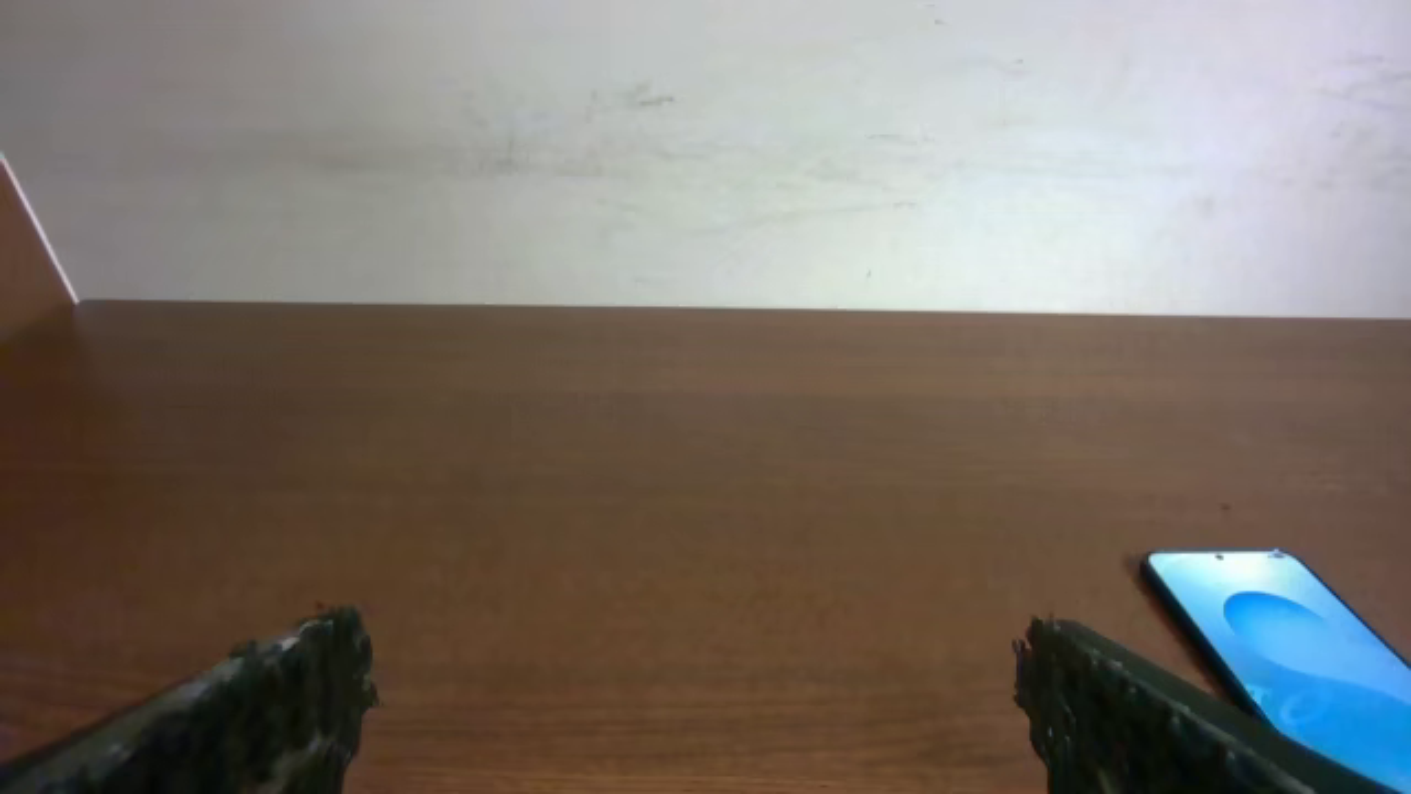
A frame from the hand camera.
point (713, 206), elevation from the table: 9 cm
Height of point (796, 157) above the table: 13 cm
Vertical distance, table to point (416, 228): 7 cm
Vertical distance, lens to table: 25 cm
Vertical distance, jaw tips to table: 17 cm
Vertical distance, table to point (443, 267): 3 cm
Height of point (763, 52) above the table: 20 cm
